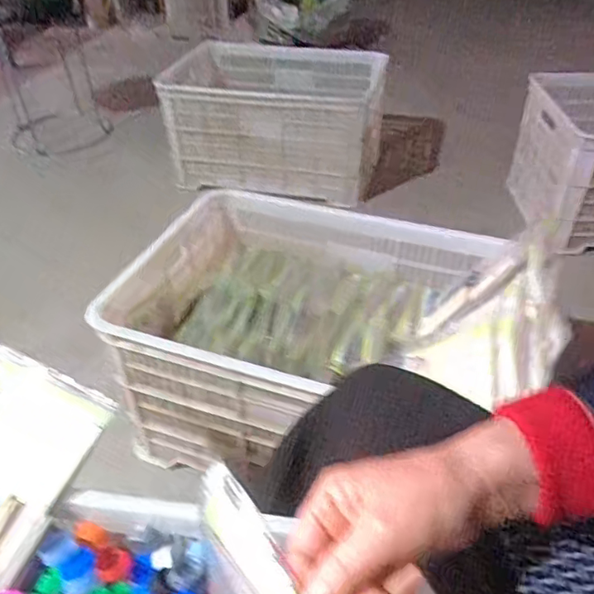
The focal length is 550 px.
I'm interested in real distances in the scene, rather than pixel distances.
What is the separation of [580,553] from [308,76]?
1543 millimetres

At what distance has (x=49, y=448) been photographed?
1.856ft

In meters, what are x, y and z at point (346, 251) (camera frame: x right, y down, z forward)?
(0.090, -0.084, 1.009)

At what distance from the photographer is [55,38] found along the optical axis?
6.288 ft

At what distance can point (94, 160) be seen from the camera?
1.82 meters

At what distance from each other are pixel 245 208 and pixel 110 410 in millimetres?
530

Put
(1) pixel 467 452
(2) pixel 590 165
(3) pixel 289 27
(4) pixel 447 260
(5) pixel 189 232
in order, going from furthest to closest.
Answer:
(3) pixel 289 27 > (2) pixel 590 165 > (5) pixel 189 232 > (4) pixel 447 260 > (1) pixel 467 452

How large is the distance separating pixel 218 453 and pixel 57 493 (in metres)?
0.32

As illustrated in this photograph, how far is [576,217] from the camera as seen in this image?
130.4 cm

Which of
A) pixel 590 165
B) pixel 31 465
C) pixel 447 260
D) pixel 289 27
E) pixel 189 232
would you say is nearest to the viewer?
pixel 31 465

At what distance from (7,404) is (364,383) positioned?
377mm

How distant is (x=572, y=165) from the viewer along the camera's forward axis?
1.20 meters

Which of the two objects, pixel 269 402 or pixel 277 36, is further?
pixel 277 36

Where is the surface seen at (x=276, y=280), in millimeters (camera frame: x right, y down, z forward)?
(-36, -30, 969)

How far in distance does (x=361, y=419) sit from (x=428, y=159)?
1490 millimetres

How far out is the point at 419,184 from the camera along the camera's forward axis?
1662mm

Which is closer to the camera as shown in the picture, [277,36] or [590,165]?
[590,165]

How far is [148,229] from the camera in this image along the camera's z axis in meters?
1.76

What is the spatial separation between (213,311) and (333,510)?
60.8 centimetres

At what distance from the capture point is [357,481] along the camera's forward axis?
0.31 meters

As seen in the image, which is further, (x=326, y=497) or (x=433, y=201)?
(x=433, y=201)

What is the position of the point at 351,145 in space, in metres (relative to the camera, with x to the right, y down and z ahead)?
(0.143, -0.401, 1.459)

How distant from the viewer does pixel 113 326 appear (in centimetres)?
75.3
